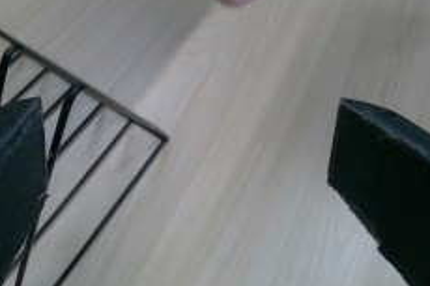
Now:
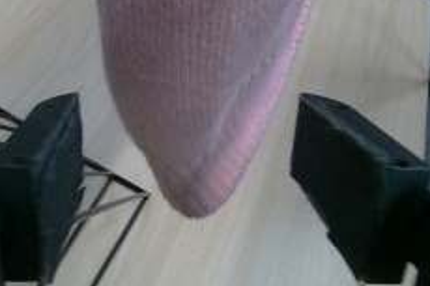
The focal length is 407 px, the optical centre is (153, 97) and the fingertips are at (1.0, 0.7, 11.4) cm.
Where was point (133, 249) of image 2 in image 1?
[148, 188]
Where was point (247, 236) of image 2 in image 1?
[266, 184]
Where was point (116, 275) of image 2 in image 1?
[130, 211]
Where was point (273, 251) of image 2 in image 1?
[291, 200]
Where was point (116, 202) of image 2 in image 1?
[135, 144]
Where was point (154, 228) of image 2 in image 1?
[171, 170]
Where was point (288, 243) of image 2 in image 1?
[307, 194]
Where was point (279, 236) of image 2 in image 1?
[298, 187]
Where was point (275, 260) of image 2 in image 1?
[293, 209]
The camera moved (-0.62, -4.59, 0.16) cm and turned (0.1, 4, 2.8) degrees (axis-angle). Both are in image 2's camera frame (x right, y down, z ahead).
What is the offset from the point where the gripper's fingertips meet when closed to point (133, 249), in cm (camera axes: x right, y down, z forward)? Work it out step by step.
Match in image 1: (148, 188)
Lens distortion: small
Without the rotation = (148, 188) rotated by (-0.1, -4, -2.8) degrees = (124, 190)
Disparity in y = 190 − 249 = -59 px
Pixels from centre = 190 − 97 = 93 px
Depth = (focal length × move down − pixels from centre × move ahead) ÷ disparity = (407 × (-4.59) − 93 × 0.16) ÷ (-59) = (-1868.13 − 14.88) ÷ (-59) = -1883.01 ÷ (-59) = 31.9 cm
Right of the camera = (x − centre x) × depth ÷ focal length = (133 − 153) × 31.9 ÷ 407 = -1.6 cm
Down from the camera = (y − centre y) × depth ÷ focal length = (249 − 97) × 31.9 ÷ 407 = 11.9 cm
From the fingertips = (right, down, depth) − fingertips = (-1.6, 11.9, 31.9) − (1.0, 0.7, 11.4) = (-2.6, 11.2, 20.5) cm
Would closing now pinch that exact spot? no
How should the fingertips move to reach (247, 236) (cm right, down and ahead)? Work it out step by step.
Match in image 1: (266, 184)
Lens distortion: small
Without the rotation = (266, 184) rotated by (-0.1, -4, -2.8) degrees = (240, 178)
Disparity in y = 178 − 236 = -58 px
Pixels from centre = 178 − 97 = 81 px
Depth = (focal length × move down − pixels from centre × move ahead) ÷ disparity = (407 × (-4.59) − 81 × 0.16) ÷ (-58) = (-1868.13 − 12.96) ÷ (-58) = -1881.09 ÷ (-58) = 32.4 cm
Right of the camera = (x − centre x) × depth ÷ focal length = (247 − 153) × 32.4 ÷ 407 = 7.5 cm
Down from the camera = (y − centre y) × depth ÷ focal length = (236 − 97) × 32.4 ÷ 407 = 11.1 cm
From the fingertips = (right, down, depth) − fingertips = (7.5, 11.1, 32.4) − (1.0, 0.7, 11.4) = (6.5, 10.4, 21.0) cm
Would closing now pinch that exact spot? no
